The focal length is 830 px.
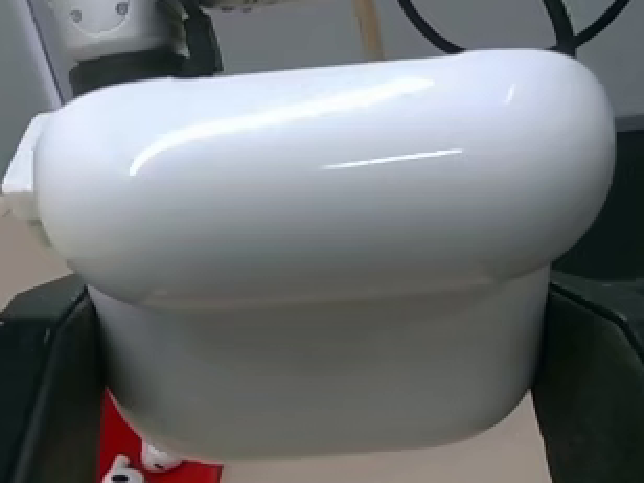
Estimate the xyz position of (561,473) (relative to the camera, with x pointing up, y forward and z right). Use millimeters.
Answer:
(-24, 89, 25)

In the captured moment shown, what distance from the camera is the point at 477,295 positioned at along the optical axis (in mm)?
84

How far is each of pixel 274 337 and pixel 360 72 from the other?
2.8 centimetres

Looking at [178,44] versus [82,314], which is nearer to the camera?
[82,314]

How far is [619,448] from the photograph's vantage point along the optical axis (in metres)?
0.08

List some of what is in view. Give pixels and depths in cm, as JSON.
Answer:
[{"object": "case", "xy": [318, 254], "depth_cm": 7.3}]

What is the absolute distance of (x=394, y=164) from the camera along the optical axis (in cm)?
7.2

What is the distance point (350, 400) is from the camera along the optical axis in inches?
3.55

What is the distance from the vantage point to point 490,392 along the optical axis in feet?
0.30

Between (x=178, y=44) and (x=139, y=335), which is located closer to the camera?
(x=139, y=335)

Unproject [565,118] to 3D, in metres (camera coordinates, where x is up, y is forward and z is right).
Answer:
(0.011, 0.073, 0.021)

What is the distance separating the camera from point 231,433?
91 mm

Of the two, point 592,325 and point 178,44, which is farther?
point 178,44

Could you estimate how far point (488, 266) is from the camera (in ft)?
0.25

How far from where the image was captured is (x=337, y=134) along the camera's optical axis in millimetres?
72

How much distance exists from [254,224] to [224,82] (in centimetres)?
1.5

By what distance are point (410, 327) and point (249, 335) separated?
0.054 feet
